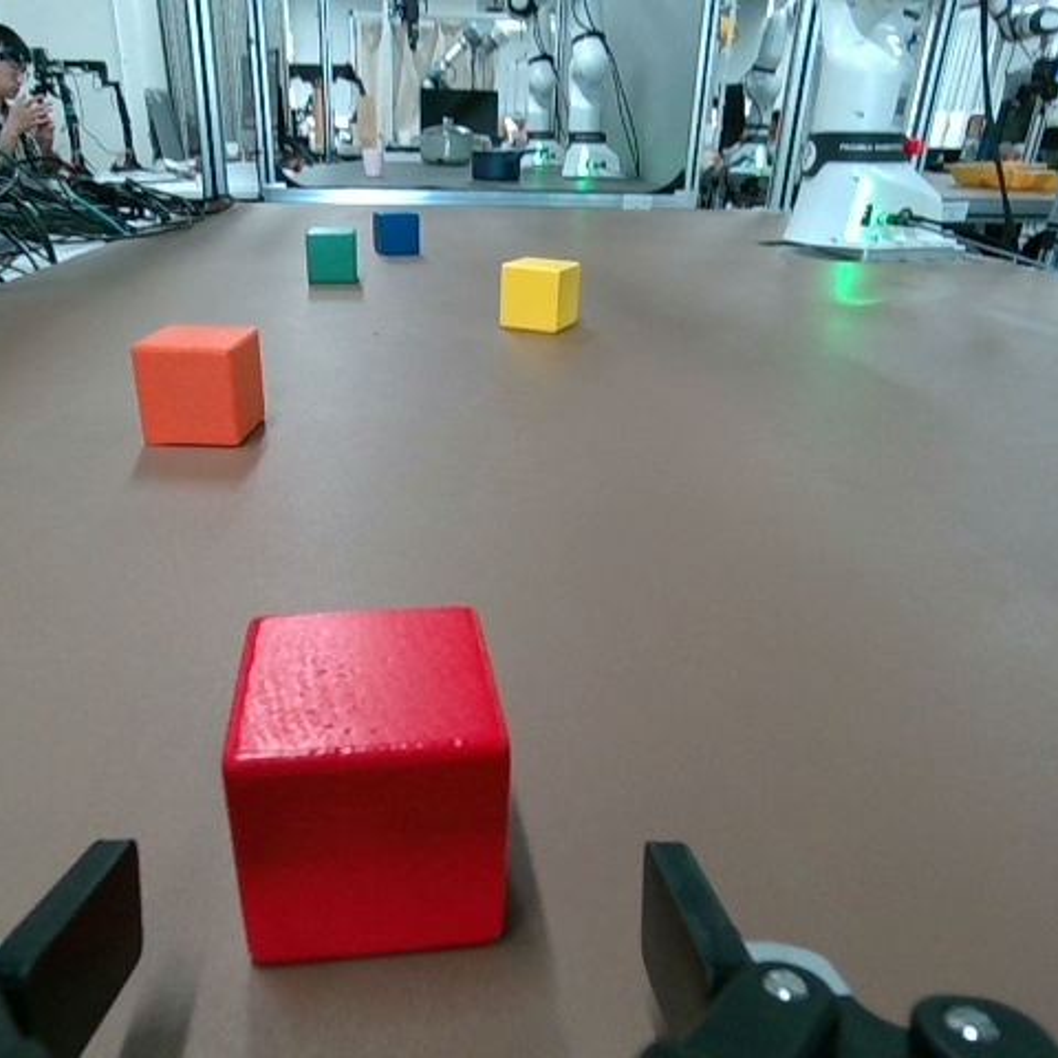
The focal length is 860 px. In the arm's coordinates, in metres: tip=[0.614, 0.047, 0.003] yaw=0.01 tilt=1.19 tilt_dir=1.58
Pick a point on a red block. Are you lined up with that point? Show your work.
Red block: pixel (364, 761)
Going straight down, the gripper lands at: (394, 861)
Gap right in the image ≈ -0.003 m
Gap up in the image ≈ -0.005 m (as if seen from straight overhead; perspective puts the point's pixel above the landing spot)
Image right, in the arm's axes = (cos(yaw), sin(yaw)) = (cos(0.01), sin(0.01)) = (1.000, 0.010)
Image up, in the arm's axes = (-sin(yaw), cos(yaw)) = (-0.010, 1.000)
Move = gap right × image right + gap up × image up = -0.003 × (1.000, 0.010) + (-0.005) × (-0.010, 1.000) = (-0.003, -0.005) m
Target = tip + move = (0.614, 0.047) + (-0.003, -0.005) = (0.611, 0.042) m
Distance to move = √((-0.003)² + (-0.005)²) = 0.006 m
Lined up (within 0.02 m)? 0.006 < 0.02, so yes
